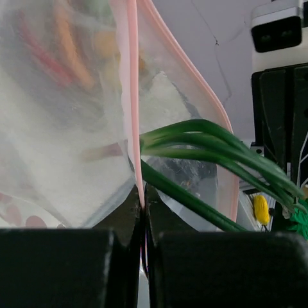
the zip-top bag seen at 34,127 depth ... 398 millimeters
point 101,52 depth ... 446 millimeters
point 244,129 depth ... 861 millimeters
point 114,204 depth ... 495 millimeters
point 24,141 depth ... 381 millimeters
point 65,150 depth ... 431 millimeters
